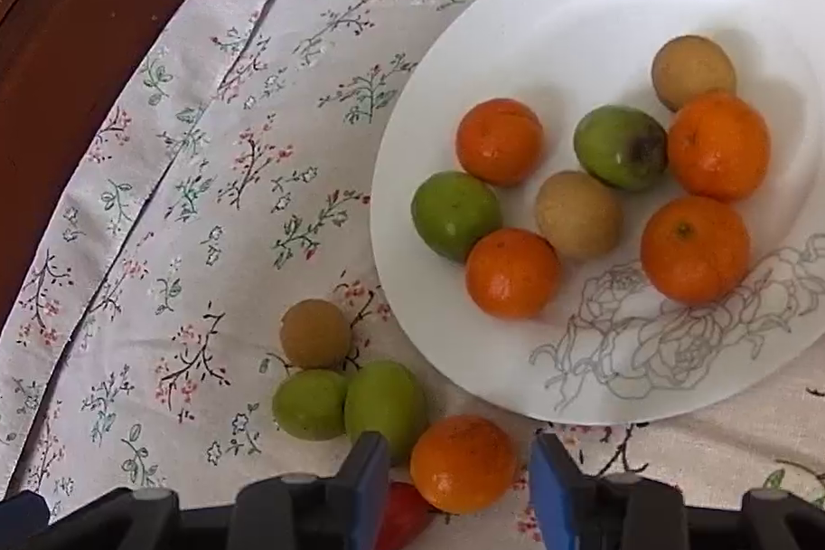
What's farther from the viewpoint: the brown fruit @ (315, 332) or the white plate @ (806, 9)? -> The brown fruit.
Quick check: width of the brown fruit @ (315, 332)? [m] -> 0.029 metres, roughly.
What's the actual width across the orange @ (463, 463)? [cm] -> My estimate is 3.2 centimetres.
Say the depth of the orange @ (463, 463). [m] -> I'd estimate 0.192 metres.
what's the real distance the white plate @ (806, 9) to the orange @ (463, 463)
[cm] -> Estimated: 19.2 centimetres.
